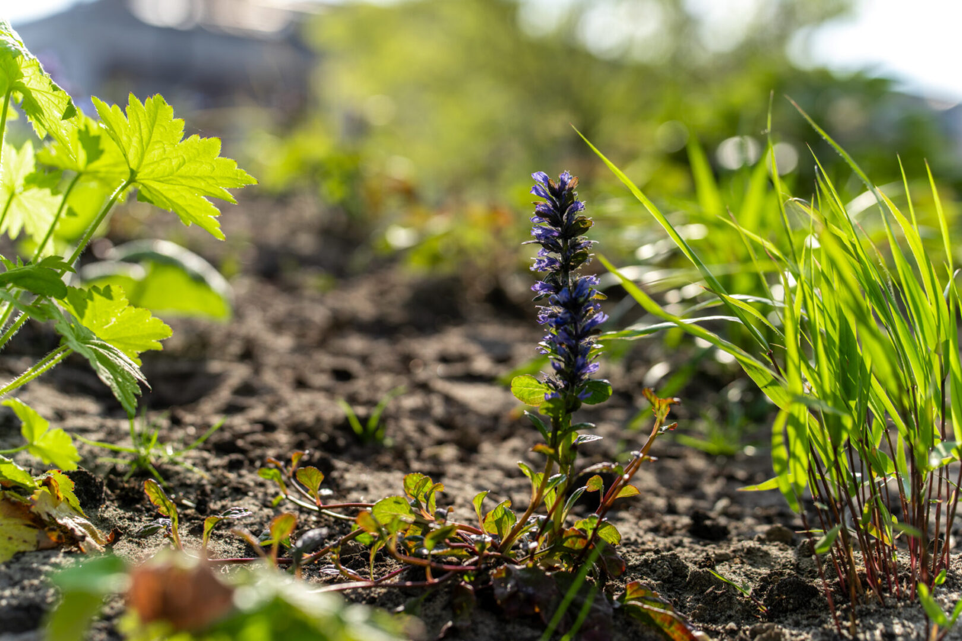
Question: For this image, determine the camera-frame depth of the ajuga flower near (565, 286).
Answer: Around 10.5in.

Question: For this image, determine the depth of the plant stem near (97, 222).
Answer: Around 11.7in.

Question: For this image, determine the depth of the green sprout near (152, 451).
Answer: Around 14.1in.

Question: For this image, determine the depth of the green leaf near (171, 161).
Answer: Around 11.9in.

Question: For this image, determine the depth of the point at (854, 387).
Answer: Around 10.9in.

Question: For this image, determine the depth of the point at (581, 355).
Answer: Around 10.5in.

